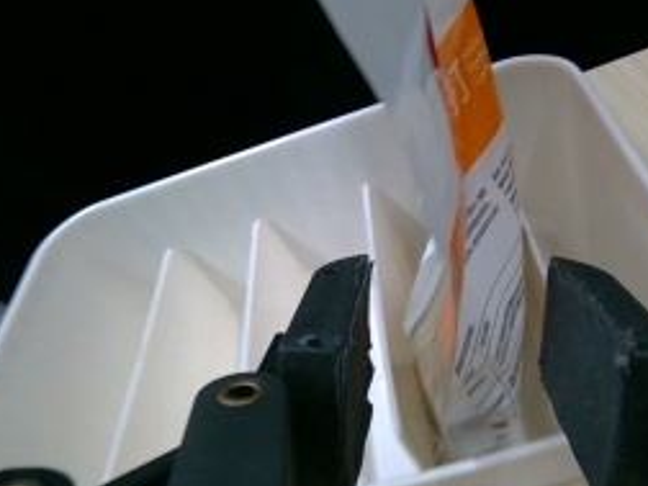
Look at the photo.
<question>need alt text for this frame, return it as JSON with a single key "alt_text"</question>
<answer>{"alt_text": "Open black gripper jaws around an orange-and-white packet standing in a slot of a white divided tray"}</answer>
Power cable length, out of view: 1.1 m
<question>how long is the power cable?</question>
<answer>The power cable is 1.1 m long.</answer>
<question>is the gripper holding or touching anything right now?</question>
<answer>The jaws are open on either side of a packet, and they don't appear to be gripping it.</answer>
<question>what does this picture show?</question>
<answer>A wrist-camera view of black gripper jaws over a white compartment tray, with an orange-and-white packet standing upright in one of its slots.</answer>
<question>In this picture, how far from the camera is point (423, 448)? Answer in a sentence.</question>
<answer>Its depth is about 17.0 cm.</answer>
